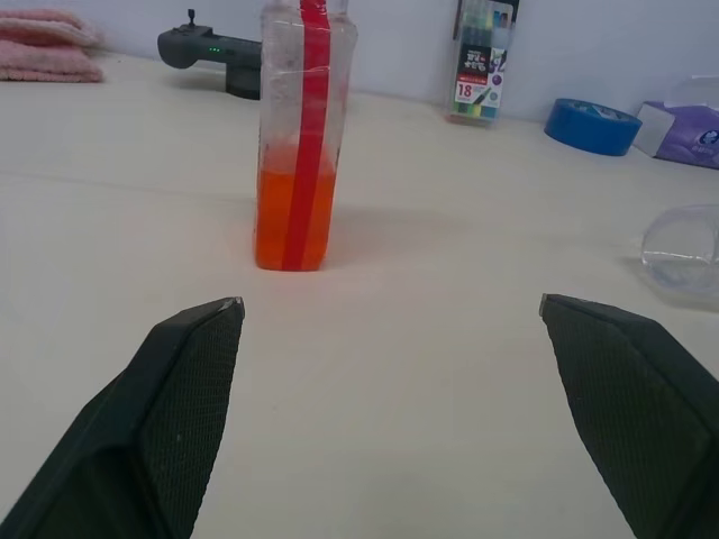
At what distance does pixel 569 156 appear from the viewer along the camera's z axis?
58.0 centimetres

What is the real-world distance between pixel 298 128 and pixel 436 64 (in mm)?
514

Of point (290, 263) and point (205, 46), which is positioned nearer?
point (290, 263)

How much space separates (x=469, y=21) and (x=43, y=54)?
50.5 cm

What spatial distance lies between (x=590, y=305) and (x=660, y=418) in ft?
0.093

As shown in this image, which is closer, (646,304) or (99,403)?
(99,403)

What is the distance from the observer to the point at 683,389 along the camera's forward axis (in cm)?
6.3

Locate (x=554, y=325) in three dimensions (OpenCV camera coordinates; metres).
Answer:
(0.043, 0.012, 0.100)

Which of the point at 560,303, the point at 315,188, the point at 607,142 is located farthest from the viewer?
the point at 607,142

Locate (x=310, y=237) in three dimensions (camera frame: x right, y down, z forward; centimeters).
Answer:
(-2.8, -2.0, 25.2)

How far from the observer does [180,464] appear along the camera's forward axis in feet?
0.221

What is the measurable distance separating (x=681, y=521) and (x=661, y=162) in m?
0.737

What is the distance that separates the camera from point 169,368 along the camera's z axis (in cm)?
6.7

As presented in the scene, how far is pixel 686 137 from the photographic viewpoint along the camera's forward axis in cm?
63.8

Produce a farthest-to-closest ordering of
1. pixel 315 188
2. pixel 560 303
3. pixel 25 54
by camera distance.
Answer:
1. pixel 25 54
2. pixel 315 188
3. pixel 560 303

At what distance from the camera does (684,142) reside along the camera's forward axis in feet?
2.107

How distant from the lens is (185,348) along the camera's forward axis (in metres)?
0.072

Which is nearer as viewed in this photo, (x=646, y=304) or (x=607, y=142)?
(x=646, y=304)

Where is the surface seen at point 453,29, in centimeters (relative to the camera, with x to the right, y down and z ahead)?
(12.7, -33.5, 60.6)

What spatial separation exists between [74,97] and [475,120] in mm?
488

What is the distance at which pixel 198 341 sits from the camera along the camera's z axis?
76 millimetres

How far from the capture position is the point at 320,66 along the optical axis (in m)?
0.204

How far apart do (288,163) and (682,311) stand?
272 mm
